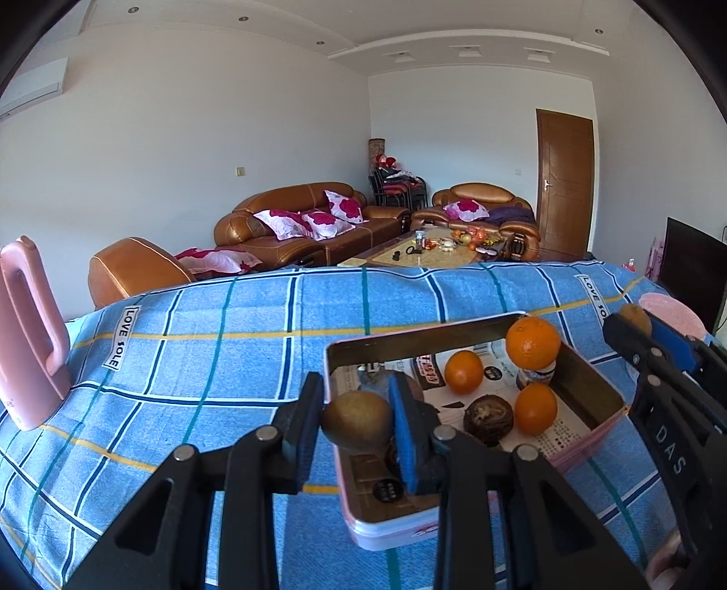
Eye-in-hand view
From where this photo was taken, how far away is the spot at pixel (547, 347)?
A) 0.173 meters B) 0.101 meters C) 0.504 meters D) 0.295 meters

A) 0.173 meters

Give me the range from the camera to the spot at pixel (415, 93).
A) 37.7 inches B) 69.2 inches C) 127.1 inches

C) 127.1 inches

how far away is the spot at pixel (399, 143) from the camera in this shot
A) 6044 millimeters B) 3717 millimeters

B) 3717 millimeters

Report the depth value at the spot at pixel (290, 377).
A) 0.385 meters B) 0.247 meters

B) 0.247 meters

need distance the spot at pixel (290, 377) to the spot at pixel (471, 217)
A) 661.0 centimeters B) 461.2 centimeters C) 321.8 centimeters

C) 321.8 centimeters

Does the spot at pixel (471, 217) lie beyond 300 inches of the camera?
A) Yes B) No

B) No

